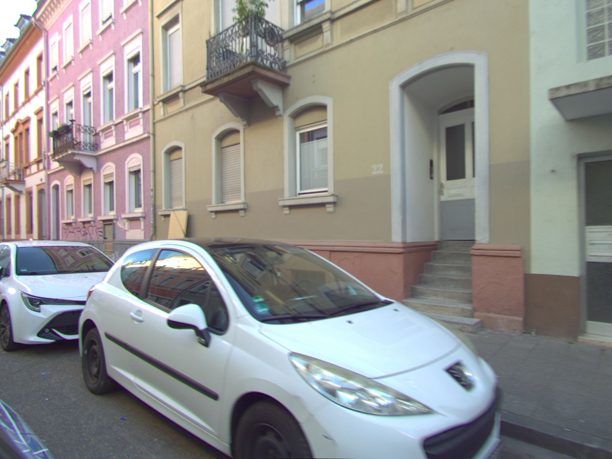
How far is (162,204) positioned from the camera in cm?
1122

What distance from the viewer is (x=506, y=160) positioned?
4.98m

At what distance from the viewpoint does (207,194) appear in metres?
9.65

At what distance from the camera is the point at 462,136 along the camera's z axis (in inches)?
312

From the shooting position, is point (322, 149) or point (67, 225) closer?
point (322, 149)

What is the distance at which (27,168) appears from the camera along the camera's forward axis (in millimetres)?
21725

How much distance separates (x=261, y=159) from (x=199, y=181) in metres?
2.43

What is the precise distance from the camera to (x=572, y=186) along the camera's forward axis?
4.50 metres

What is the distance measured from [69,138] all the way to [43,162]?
22.8 feet

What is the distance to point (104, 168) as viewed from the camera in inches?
556

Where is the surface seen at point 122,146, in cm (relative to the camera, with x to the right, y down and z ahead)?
(-615, -270, 1286)

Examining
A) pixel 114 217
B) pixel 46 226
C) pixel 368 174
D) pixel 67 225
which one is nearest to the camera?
pixel 368 174

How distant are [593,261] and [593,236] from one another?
285 mm

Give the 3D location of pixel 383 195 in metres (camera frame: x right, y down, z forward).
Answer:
(1.28, -0.54, 6.24)

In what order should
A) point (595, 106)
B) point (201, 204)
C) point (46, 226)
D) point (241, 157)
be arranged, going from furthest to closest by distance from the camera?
point (46, 226) → point (201, 204) → point (241, 157) → point (595, 106)

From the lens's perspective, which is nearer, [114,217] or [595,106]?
[595,106]

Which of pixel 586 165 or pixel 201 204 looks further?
pixel 201 204

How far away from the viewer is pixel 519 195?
486cm

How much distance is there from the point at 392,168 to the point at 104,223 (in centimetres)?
1194

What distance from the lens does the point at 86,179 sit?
1548 cm

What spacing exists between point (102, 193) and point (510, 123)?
1386 centimetres

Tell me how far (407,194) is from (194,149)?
6.22m

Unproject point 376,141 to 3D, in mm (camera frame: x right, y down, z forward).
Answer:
(1176, -1408, 6281)
